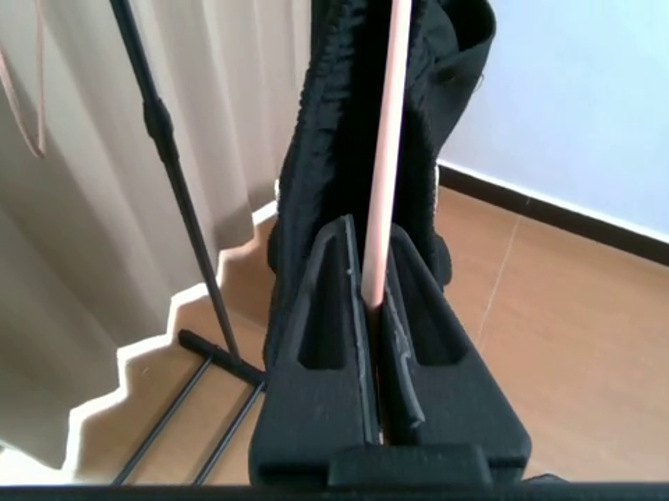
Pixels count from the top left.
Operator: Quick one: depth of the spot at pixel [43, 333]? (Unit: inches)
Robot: 33.7 inches
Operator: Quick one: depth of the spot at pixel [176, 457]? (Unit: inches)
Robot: 43.3 inches
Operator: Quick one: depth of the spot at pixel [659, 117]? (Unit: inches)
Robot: 48.7 inches
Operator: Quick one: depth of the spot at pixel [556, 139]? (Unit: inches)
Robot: 56.4 inches
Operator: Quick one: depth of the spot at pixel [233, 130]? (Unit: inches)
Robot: 41.1 inches
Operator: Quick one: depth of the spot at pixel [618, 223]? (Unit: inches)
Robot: 59.3 inches
